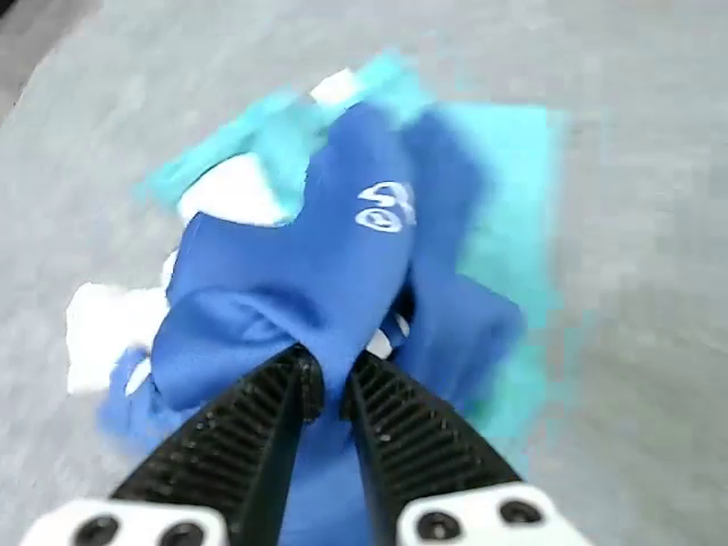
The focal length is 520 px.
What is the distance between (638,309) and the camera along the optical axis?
0.28 meters

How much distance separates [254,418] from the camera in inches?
3.94

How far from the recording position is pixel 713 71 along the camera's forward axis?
0.29 metres

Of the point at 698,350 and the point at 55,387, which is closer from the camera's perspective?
the point at 698,350

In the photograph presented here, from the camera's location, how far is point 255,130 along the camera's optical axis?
327mm

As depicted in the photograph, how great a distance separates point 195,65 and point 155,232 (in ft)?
0.37

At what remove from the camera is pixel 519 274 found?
0.944 ft

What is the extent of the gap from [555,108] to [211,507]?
0.967 ft

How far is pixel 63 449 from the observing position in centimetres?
31.2

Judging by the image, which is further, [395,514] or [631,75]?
[631,75]

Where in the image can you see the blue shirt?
[331, 262]

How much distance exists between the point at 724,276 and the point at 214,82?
1.049ft

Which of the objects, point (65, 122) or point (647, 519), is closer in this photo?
point (647, 519)

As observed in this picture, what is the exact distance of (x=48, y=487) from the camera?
12.23 inches

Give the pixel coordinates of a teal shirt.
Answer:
(512,193)

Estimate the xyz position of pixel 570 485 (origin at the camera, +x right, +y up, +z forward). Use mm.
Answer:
(118, -116, 277)

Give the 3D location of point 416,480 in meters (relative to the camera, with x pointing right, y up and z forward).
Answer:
(0.011, -0.034, 0.083)

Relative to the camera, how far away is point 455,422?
9.6cm

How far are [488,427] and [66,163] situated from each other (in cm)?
30.4
